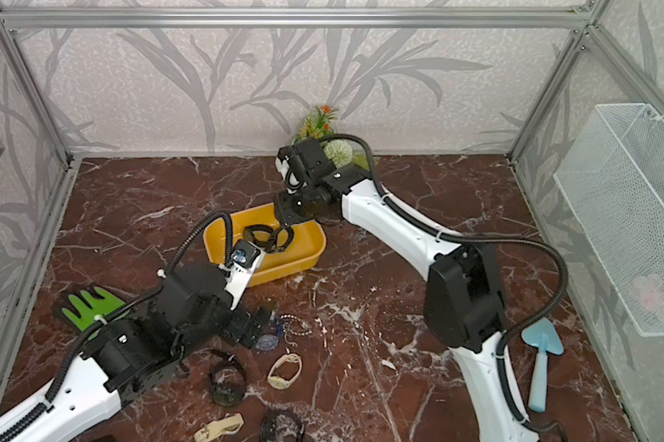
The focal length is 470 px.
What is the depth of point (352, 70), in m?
1.089
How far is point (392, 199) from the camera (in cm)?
66.6
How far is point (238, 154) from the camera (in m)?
1.255
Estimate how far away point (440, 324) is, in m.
0.601
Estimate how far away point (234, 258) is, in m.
0.613
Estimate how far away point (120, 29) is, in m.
1.004
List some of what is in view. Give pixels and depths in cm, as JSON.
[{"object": "beige strap watch", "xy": [287, 366], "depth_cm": 88.3}, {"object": "silver chain watch", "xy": [297, 326], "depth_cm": 92.6}, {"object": "black rugged sport watch", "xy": [282, 433], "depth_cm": 81.1}, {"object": "white wire basket", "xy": [663, 256], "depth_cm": 79.8}, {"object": "cream flat strap watch", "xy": [210, 433], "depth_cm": 78.2}, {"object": "black chunky watch", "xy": [226, 378], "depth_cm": 87.3}]
